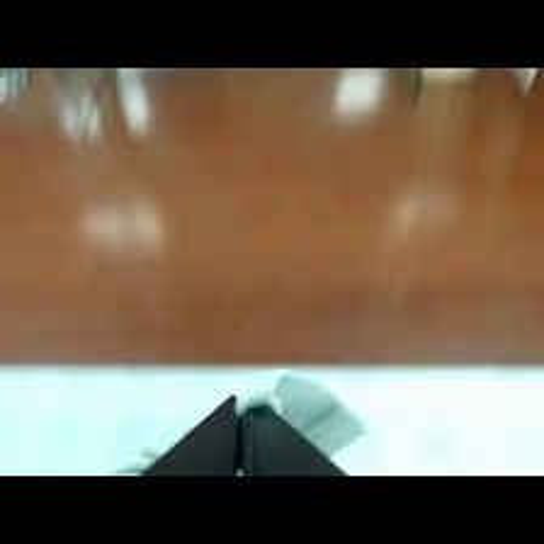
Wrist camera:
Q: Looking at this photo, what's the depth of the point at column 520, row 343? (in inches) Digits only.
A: 23
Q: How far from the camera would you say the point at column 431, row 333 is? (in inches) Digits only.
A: 23
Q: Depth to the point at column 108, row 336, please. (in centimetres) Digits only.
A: 64
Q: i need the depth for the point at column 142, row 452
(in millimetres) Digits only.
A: 549
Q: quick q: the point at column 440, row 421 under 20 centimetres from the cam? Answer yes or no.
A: No
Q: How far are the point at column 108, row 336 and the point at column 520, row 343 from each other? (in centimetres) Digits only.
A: 45
